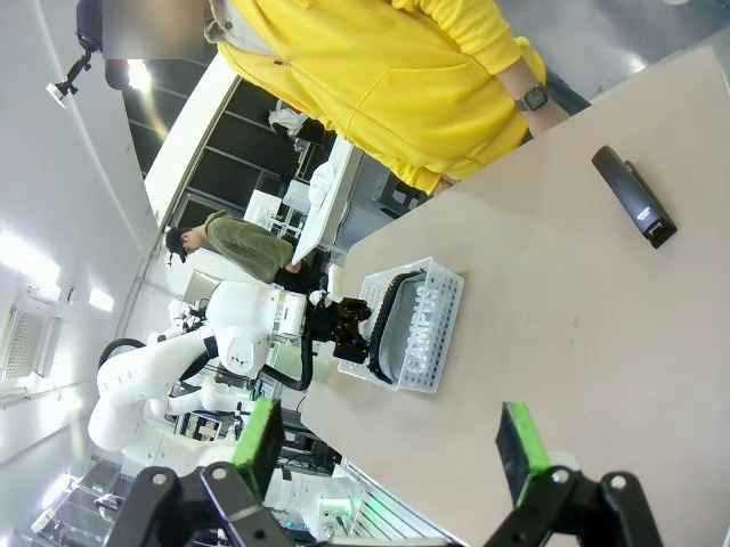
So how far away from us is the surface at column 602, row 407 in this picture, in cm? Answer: approx. 34.6 cm
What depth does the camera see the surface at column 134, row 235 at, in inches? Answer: approx. 167.9 in
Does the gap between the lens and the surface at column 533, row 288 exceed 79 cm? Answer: no
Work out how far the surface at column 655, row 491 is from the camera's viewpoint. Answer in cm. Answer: approx. 25.5 cm
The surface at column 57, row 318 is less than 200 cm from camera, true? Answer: no
